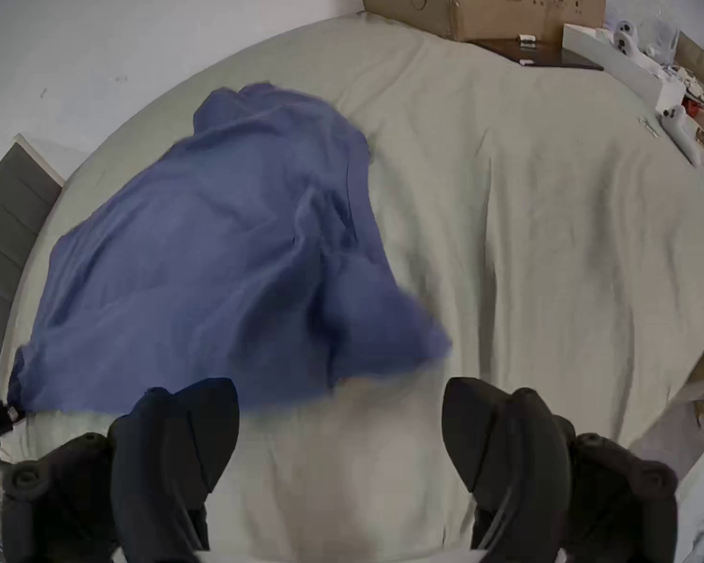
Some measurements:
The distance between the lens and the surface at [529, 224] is 170 mm.
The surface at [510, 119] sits 224 mm from the camera.
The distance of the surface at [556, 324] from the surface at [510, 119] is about 221 mm.
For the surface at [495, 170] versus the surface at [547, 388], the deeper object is the surface at [495, 170].
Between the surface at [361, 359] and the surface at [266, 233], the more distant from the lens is the surface at [266, 233].
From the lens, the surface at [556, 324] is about 139 mm away.
